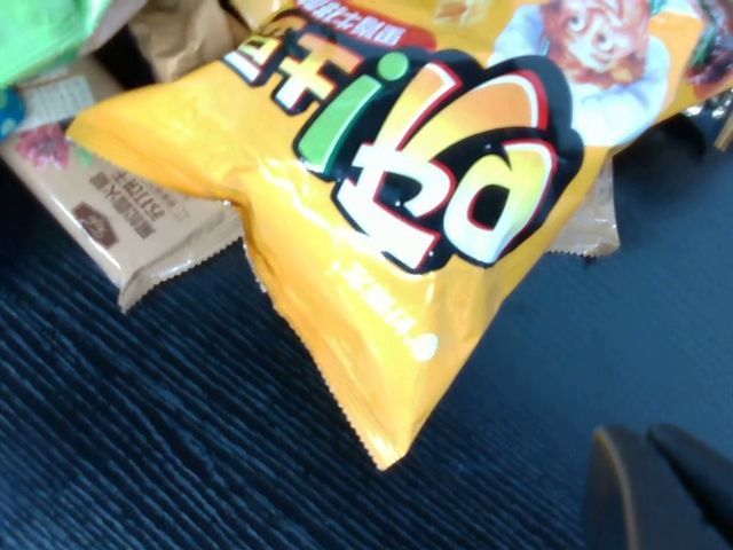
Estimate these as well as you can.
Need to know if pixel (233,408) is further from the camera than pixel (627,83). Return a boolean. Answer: true
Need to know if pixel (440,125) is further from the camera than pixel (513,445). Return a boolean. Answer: false
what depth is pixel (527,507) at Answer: Somewhere near 27.9 cm.
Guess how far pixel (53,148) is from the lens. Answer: 26.9 cm.
